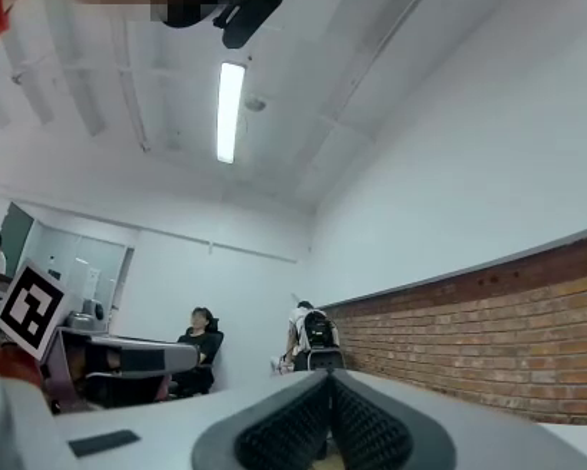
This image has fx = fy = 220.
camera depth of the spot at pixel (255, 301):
2.99 meters
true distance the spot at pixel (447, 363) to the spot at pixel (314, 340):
1.04 meters
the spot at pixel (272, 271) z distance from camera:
3.23 meters
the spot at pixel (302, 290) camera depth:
3.23 meters
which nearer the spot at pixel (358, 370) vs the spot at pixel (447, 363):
the spot at pixel (447, 363)
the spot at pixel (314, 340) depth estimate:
1.65 meters
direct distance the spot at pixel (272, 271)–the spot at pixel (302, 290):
0.54 meters
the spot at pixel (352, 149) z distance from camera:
2.58 meters
